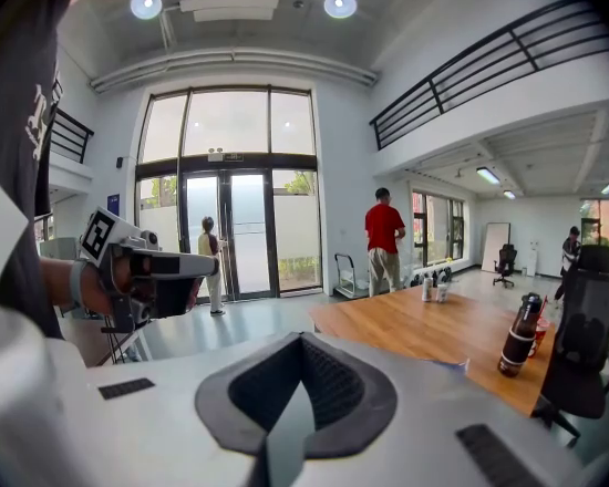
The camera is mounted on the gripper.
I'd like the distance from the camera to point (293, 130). 316.0 cm or so.
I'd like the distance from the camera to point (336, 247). 315.8 cm or so.
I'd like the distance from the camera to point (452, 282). 365.8 cm or so.
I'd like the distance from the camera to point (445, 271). 378.1 cm or so.
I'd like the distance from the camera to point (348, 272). 291.0 cm or so.
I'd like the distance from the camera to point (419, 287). 118.1 cm or so.
